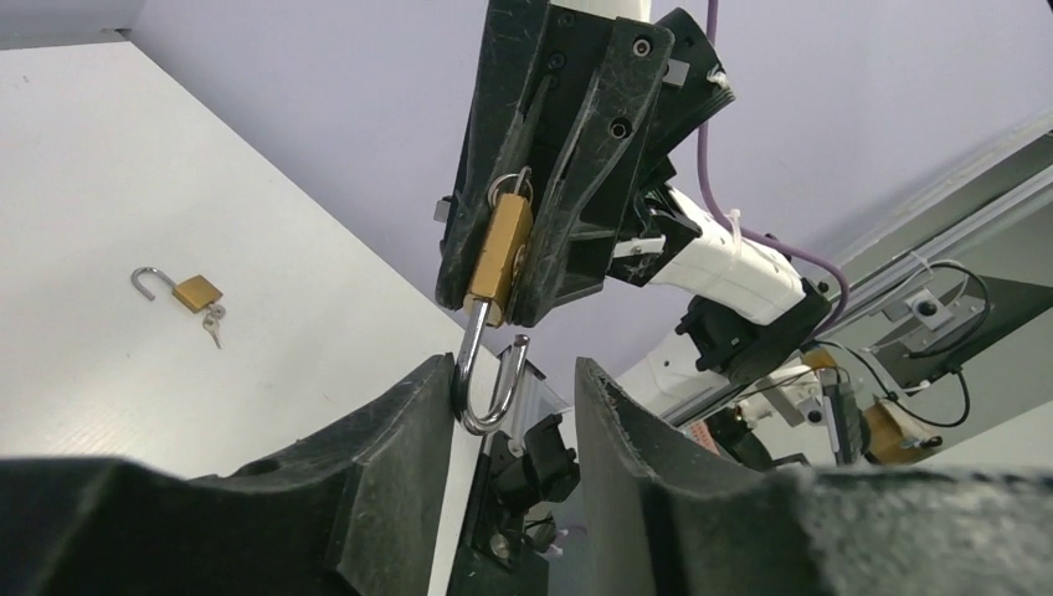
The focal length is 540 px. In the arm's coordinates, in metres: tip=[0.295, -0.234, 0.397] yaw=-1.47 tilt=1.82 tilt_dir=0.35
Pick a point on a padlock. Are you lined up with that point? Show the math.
Padlock: at (509, 217)
Where the gripper would land, going straight down: below the picture
Offset right in the picture ≈ -0.025 m
Offset up in the picture ≈ 0.023 m
Picture right, in the arm's axes = (cos(yaw), sin(yaw)) = (cos(-1.47), sin(-1.47)) = (0.101, -0.995)
Picture up, in the arm's axes = (-sin(yaw), cos(yaw)) = (0.995, 0.101)
Move = offset right × picture right + offset up × picture up = -0.025 × (0.101, -0.995) + 0.023 × (0.995, 0.101) = (0.020, 0.027) m
New position = tip + move = (0.295, -0.234) + (0.020, 0.027) = (0.315, -0.207) m
Length of the move = √(0.020² + 0.027²) = 0.034 m
Lined up (within 0.02 m)? 0.034 ≥ 0.02, so no
